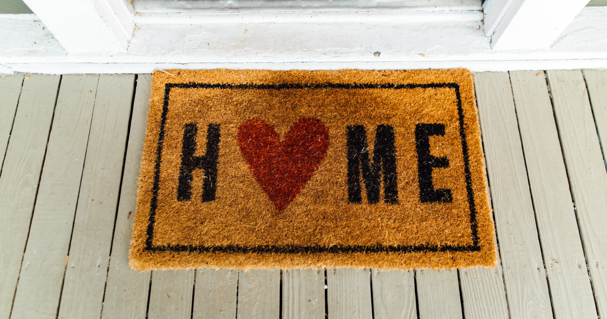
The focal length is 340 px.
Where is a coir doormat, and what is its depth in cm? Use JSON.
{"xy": [312, 172], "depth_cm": 74.2}
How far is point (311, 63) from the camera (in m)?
0.775
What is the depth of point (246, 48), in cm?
76.4
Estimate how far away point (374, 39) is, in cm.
76.6
